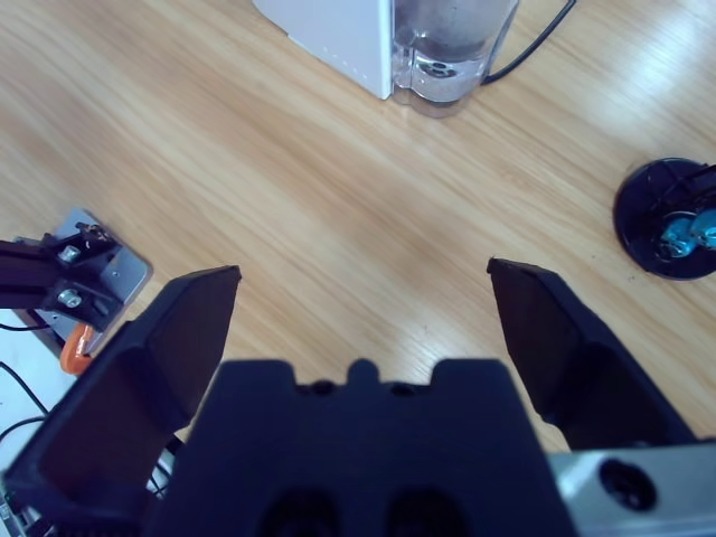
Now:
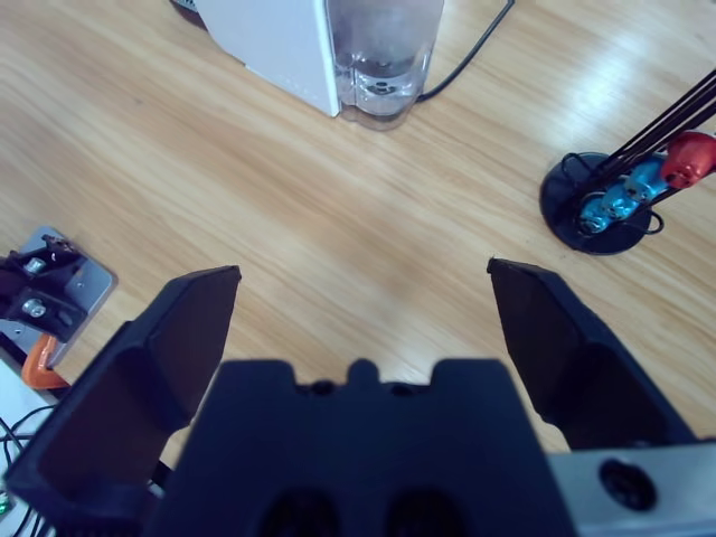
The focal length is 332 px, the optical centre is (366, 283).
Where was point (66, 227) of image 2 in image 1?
[101, 211]
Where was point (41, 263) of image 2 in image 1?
[76, 251]
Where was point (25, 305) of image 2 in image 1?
[60, 296]
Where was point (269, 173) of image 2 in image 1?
[309, 163]
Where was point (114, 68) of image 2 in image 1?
[146, 35]
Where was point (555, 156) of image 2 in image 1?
[636, 158]
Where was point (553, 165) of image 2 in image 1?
[633, 169]
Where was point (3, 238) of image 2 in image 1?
[38, 219]
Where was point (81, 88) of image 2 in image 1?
[111, 57]
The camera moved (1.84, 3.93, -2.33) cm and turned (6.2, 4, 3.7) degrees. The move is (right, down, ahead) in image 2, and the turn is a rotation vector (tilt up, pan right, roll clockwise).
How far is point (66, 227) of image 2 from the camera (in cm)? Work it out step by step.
Match in image 1: (101, 211)
Lens distortion: small
Corrected for the turn = (101, 211) rotated by (-6.2, -4, -3.7) degrees = (62, 263)
Parallax in y = 263 - 227 = 36 px
Pixels from centre = 263 - 283 = -20 px
Depth = (focal length * move down - pixels from centre * move ahead) / parallax = (332 * 3.93 - (-20) * (-2.33)) / 36 = (1304.76 - 46.6) / 36 = 1258.16 / 36 = 34.9 cm
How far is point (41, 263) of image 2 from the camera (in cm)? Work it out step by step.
Match in image 1: (76, 251)
Lens distortion: small
Corrected for the turn = (76, 251) rotated by (-6.2, -4, -3.7) degrees = (33, 307)
Parallax in y = 307 - 263 = 44 px
Pixels from centre = 307 - 283 = 24 px
Depth = (focal length * move down - pixels from centre * move ahead) / parallax = (332 * 3.93 - 24 * (-2.33)) / 44 = (1304.76 - (-55.92)) / 44 = 1360.68 / 44 = 30.9 cm
